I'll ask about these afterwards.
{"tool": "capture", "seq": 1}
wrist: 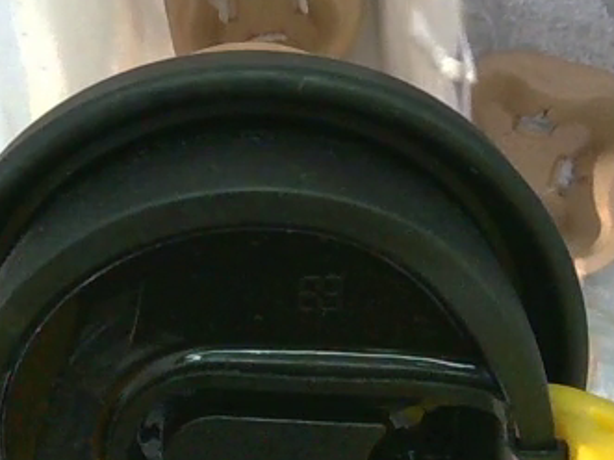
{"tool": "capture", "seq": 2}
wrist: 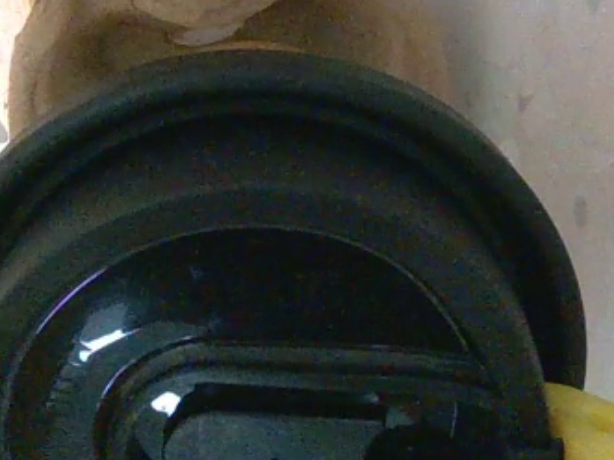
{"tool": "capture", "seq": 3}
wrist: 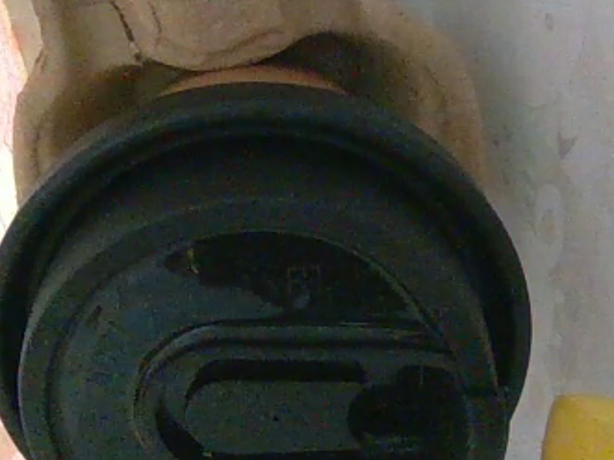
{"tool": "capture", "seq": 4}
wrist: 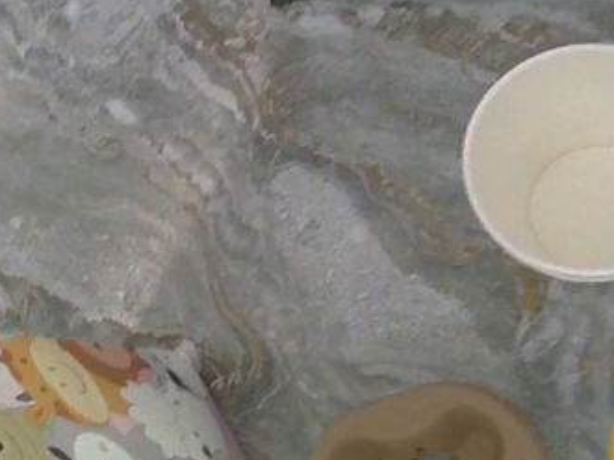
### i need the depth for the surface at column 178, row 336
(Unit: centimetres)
44.2 cm from the camera.

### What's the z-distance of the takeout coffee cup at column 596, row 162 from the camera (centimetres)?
About 35.1 cm from the camera.

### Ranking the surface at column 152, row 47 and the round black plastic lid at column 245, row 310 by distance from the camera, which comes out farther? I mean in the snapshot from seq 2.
Farther: the surface at column 152, row 47

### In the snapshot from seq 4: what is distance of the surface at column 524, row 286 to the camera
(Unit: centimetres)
Roughly 37.1 cm from the viewpoint.

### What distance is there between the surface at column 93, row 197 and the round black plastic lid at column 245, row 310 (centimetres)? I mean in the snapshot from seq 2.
Straight line: 2.0 cm.

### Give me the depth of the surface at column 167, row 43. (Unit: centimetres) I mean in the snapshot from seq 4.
That's 49.6 cm.

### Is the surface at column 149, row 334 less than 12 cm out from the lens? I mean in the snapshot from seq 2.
Yep

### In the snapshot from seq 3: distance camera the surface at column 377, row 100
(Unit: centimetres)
About 15.9 cm from the camera.

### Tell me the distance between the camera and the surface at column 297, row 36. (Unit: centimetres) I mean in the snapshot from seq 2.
The camera is 17.2 cm from the surface at column 297, row 36.

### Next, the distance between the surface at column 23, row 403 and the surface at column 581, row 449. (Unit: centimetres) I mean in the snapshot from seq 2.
Best guess: 6.0 cm.

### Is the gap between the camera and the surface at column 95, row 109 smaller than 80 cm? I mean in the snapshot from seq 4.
Yep

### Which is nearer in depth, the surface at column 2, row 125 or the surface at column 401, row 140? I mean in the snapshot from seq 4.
The surface at column 401, row 140, it seems.

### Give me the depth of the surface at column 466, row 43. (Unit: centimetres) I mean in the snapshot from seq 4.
That's 40.8 cm.

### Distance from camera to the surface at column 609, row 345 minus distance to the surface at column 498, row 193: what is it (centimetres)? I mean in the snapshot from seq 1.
It's 32.6 cm deeper.

